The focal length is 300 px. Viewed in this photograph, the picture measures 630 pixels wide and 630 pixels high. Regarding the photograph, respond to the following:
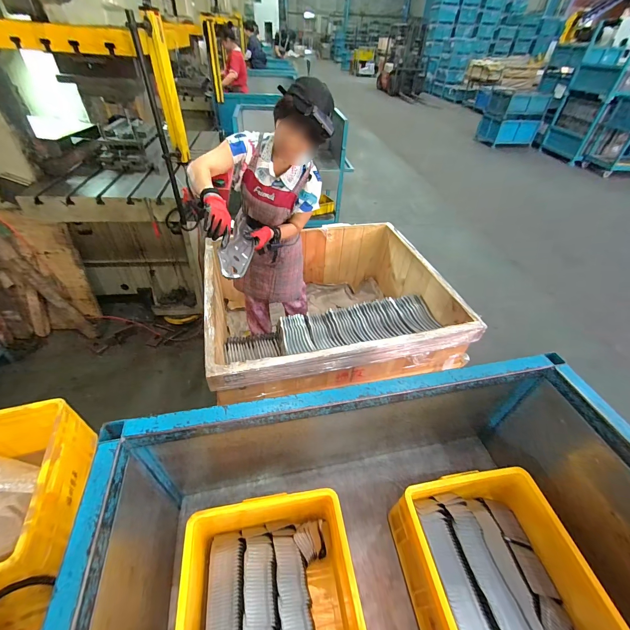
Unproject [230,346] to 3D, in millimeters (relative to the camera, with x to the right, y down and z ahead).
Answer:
(-480, 178, 1725)

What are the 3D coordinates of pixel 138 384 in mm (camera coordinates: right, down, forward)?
(-1263, 494, 2157)

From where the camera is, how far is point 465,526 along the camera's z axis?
692 mm

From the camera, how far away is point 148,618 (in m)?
0.571

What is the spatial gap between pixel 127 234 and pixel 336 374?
68.94 inches

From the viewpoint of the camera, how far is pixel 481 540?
2.218 feet

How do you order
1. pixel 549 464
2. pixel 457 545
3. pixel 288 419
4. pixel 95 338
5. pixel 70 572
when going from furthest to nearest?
1. pixel 95 338
2. pixel 549 464
3. pixel 457 545
4. pixel 288 419
5. pixel 70 572

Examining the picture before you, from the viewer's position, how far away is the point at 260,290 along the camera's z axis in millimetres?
1844

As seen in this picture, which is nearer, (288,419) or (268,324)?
(288,419)

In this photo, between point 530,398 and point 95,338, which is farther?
point 95,338

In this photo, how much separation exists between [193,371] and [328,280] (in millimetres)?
1259

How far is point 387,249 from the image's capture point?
2.397 meters

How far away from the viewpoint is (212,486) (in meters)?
0.864

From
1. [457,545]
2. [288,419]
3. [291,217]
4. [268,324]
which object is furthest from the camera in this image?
[268,324]

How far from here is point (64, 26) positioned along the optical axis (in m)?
1.284

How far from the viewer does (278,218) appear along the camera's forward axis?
4.506 feet

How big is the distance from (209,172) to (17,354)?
213.7cm

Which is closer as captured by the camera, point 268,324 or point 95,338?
point 268,324

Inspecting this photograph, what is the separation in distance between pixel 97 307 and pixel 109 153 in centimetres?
112.4

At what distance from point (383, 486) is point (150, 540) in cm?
60.0

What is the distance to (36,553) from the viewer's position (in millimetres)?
547

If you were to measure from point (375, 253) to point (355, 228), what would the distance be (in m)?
0.328

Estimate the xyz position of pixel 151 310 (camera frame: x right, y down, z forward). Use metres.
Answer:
(-1.369, -0.040, 2.530)
